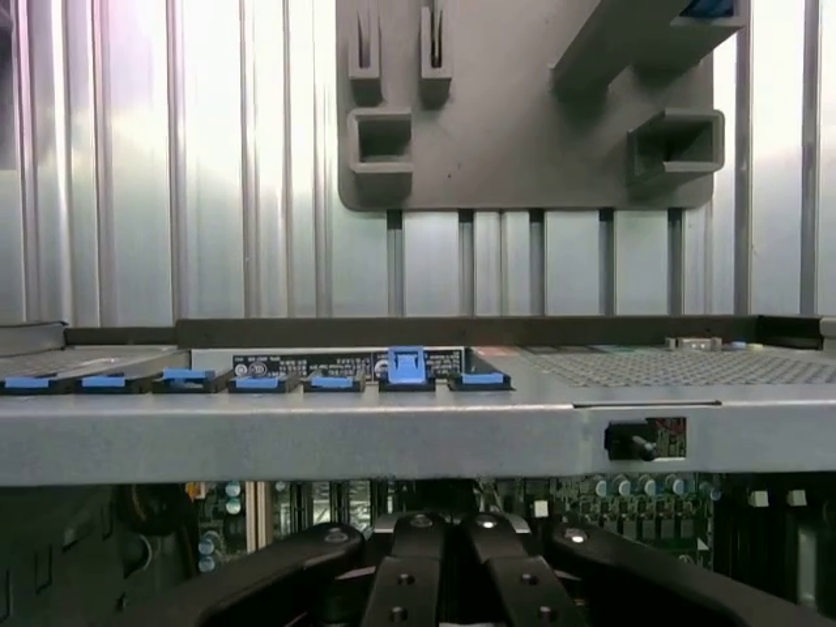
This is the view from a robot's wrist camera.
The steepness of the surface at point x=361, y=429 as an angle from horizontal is 2°.
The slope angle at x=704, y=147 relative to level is 80°.
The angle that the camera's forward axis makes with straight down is 3°.
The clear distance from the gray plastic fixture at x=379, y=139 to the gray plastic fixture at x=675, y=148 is 12 cm.
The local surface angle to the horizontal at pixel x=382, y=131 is 76°.
